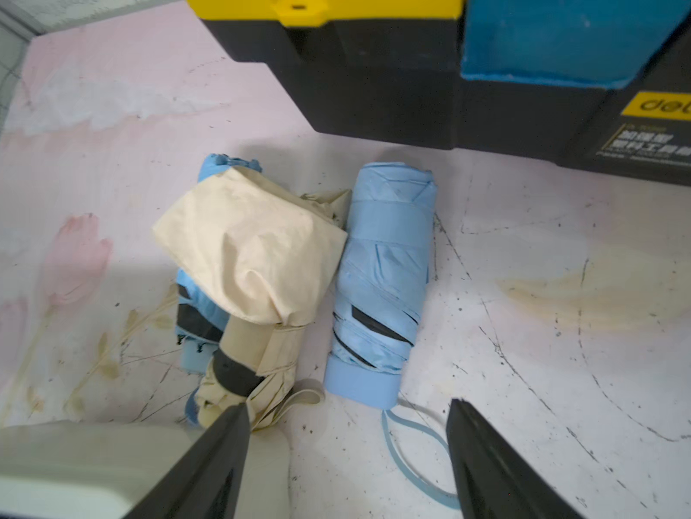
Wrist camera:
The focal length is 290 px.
Operator: For the log: distance between pixel column 53, row 102 and pixel column 575, row 354 in cm?
Robot: 68.5 centimeters
Operator: Quick check: how far is pixel column 155, row 72 from pixel column 404, row 166 in cm?
Robot: 36.8 centimeters
Operator: the depth at pixel column 370, row 298 in cm?
Robot: 19.7 centimeters
Operator: I need to know: is pixel column 155, row 72 nearer the camera than pixel column 412, row 161 is?
Robot: no
Operator: Camera-to-pixel column 575, row 354 range in cm?
Robot: 18.8 centimeters
